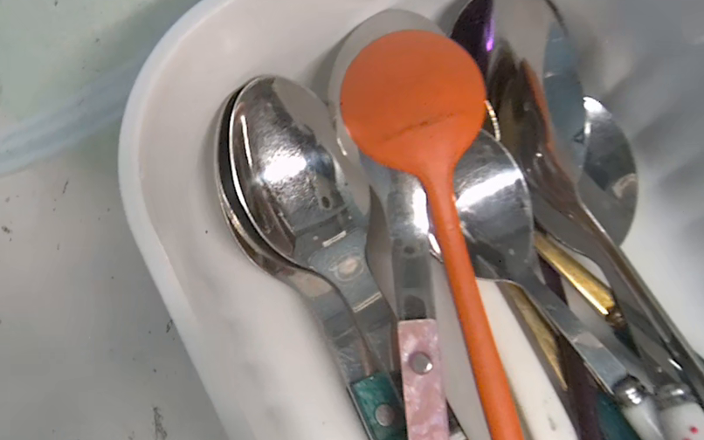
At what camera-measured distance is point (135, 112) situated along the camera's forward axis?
0.500ft

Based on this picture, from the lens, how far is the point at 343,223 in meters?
0.19

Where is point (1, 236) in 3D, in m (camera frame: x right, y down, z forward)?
(-0.136, 0.006, 0.206)

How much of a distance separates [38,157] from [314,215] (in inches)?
4.54

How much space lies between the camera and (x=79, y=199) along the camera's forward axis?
211 millimetres

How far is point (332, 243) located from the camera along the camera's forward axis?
19.4 cm

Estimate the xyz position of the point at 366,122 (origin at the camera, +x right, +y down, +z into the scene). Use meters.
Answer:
(0.003, -0.027, 0.188)

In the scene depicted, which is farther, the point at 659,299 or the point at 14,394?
the point at 659,299

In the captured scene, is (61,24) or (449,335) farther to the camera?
(61,24)

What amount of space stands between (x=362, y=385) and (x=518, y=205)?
0.07 metres

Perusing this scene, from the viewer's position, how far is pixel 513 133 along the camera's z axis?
20.1 cm

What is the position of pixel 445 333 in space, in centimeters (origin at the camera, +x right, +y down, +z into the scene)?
(2.8, 3.6, 20.5)

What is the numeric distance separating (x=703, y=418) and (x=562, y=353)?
37 millimetres

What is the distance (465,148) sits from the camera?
189 millimetres

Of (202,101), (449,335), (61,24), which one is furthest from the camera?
(61,24)

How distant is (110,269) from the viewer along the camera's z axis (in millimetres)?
206

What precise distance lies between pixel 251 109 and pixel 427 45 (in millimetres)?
57

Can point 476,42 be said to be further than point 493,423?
Yes

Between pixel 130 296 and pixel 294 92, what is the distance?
0.09m

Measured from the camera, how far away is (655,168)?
22.2cm

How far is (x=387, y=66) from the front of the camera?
19.2 centimetres

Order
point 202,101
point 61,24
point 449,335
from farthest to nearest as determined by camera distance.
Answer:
point 61,24 > point 449,335 > point 202,101

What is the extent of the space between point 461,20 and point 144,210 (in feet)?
0.41
